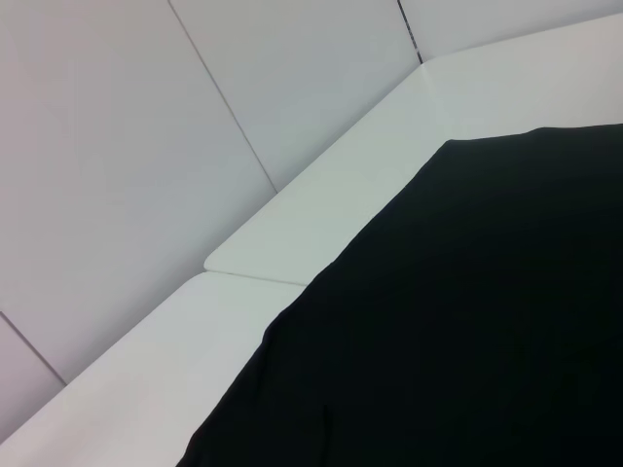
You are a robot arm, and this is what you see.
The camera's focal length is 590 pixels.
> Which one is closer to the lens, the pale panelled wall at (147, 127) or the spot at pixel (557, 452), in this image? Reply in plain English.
That would be the spot at pixel (557, 452).
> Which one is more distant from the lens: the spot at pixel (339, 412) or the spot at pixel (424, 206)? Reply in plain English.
My answer is the spot at pixel (424, 206).
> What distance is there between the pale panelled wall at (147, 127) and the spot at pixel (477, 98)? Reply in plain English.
They're about 44.3 centimeters apart.
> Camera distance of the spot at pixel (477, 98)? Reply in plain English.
81.3 centimeters from the camera.
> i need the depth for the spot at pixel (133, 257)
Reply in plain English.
Maybe 76.5 centimeters.
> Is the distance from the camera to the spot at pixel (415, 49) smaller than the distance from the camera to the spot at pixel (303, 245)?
Nope
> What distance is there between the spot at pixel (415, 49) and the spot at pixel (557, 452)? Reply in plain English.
86.4 centimeters or so.
